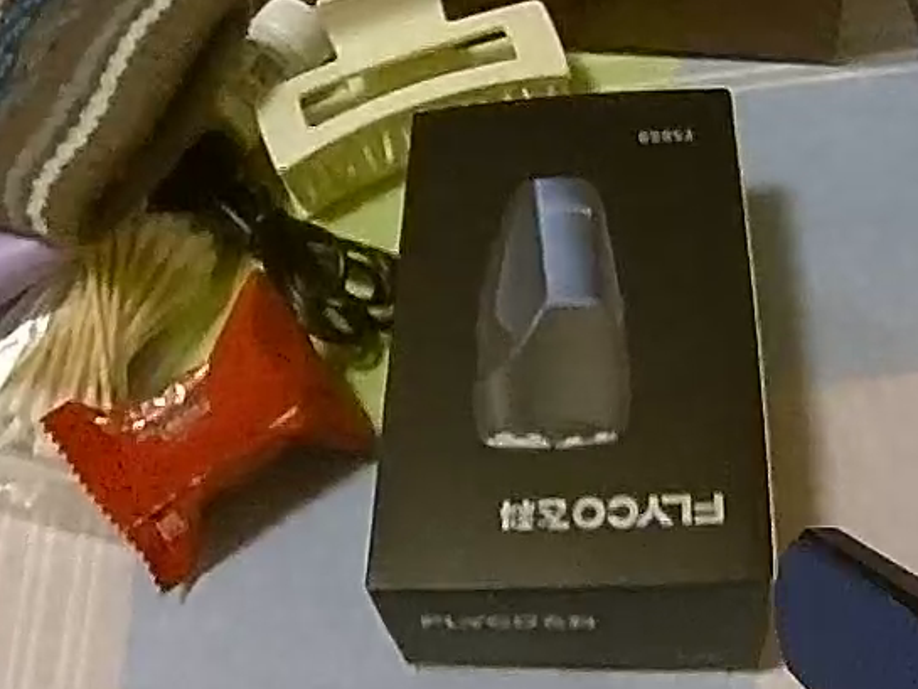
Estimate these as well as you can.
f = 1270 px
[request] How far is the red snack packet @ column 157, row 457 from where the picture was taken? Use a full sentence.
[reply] The depth of the red snack packet @ column 157, row 457 is 287 millimetres.
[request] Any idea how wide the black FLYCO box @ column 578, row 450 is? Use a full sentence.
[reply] The black FLYCO box @ column 578, row 450 measures 77 millimetres across.
